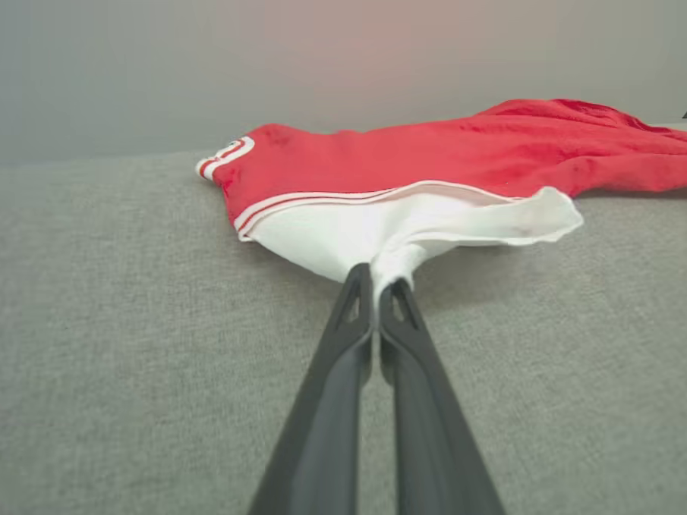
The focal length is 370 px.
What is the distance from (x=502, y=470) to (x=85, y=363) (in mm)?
160

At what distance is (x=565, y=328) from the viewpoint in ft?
0.556

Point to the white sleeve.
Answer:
(408, 232)

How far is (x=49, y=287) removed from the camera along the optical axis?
0.554ft

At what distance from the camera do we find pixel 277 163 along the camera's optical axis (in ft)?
0.759

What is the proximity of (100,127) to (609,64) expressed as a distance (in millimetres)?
703

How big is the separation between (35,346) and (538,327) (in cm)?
21.4

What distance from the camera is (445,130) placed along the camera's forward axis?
0.276 m

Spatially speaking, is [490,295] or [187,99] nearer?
[490,295]

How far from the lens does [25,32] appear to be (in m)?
0.373

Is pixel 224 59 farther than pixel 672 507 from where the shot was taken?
Yes

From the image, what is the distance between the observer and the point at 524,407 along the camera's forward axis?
142 mm

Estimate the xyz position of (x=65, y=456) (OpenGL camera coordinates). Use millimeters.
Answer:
(-91, -66, -123)

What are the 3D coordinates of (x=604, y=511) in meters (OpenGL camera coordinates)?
(0.089, -0.087, -0.120)

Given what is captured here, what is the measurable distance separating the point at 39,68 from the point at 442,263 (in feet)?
1.587

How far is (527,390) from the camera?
5.80 inches

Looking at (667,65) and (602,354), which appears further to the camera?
(667,65)

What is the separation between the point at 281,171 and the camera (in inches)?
8.84
